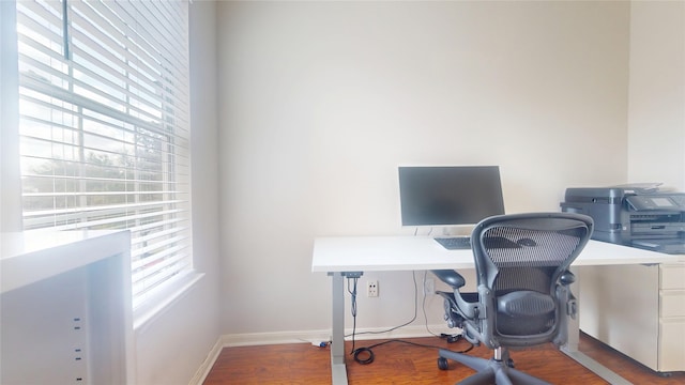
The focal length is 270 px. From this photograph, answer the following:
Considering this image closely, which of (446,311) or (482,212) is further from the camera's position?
(482,212)

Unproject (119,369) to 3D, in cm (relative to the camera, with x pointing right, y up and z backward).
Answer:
(-42, -33, -49)

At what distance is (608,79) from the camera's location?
2115 millimetres

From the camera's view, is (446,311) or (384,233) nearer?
(446,311)

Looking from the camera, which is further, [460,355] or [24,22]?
[460,355]

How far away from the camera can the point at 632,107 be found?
2105 millimetres

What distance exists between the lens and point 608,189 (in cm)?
172

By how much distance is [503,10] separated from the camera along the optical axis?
6.63ft

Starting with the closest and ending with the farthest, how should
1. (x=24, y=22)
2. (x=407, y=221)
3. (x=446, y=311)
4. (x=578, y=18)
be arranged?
(x=24, y=22)
(x=446, y=311)
(x=407, y=221)
(x=578, y=18)

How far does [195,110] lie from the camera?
154 cm

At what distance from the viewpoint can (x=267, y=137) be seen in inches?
74.7

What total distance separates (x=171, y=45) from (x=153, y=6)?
17 cm

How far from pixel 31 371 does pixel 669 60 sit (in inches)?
135

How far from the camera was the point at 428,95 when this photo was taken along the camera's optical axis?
78.1 inches

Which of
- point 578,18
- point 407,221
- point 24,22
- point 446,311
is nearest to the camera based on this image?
point 24,22

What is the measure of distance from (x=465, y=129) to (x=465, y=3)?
0.94 m

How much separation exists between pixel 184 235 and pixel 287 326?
1.00 m

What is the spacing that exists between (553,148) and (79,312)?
2.72m

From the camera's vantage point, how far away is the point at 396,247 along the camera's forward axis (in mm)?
1608

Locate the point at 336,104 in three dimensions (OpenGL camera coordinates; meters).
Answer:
(-0.04, 0.64, -1.93)

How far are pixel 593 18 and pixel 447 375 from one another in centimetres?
285

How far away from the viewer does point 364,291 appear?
1.98 metres

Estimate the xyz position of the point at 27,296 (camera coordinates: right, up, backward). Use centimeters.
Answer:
(-51, -17, -43)
